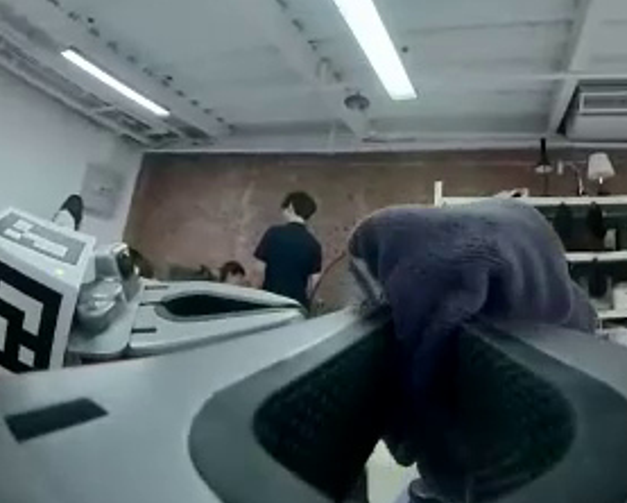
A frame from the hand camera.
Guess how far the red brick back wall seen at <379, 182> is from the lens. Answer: 11.2 feet
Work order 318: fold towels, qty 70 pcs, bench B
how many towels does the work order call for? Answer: The work order calls for 70 pcs.
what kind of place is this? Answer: It's an indoor workspace or lab with fluorescent-style strip lights and shelving.
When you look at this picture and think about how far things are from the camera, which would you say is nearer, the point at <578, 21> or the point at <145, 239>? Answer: The point at <578, 21>
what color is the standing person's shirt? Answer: dark navy or black
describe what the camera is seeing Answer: A purplish-grey cloth hangs over the gripper up close, with pale robot hardware on the left, a person facing away near the back wall and shelves on the right.
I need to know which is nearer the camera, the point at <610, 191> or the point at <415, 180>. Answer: The point at <610, 191>
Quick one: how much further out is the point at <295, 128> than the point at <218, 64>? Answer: 3.4 feet
